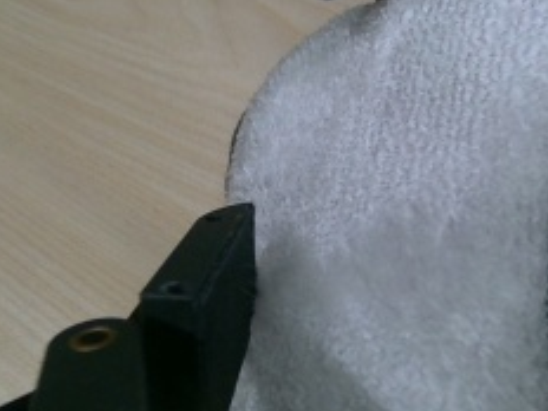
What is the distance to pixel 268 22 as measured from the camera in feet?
0.560

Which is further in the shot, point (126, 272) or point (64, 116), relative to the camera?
point (64, 116)

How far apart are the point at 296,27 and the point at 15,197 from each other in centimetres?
10.0

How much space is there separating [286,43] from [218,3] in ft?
0.105

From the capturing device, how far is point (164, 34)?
0.585ft

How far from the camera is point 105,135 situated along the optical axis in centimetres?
16.5

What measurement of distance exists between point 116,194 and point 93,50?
5.8 centimetres

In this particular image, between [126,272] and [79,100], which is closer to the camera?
[126,272]

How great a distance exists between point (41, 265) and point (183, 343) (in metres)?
0.096

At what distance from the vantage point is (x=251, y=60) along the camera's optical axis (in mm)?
165

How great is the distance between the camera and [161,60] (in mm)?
173

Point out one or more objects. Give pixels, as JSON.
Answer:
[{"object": "insole", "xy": [431, 213]}]

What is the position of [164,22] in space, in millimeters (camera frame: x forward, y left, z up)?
(180, 37, 62)

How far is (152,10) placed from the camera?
18.4cm

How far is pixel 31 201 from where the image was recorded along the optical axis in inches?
6.31

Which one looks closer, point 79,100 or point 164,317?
point 164,317

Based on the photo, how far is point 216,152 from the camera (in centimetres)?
15.4

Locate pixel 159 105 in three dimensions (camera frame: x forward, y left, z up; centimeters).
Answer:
(16.6, 3.5, 3.1)
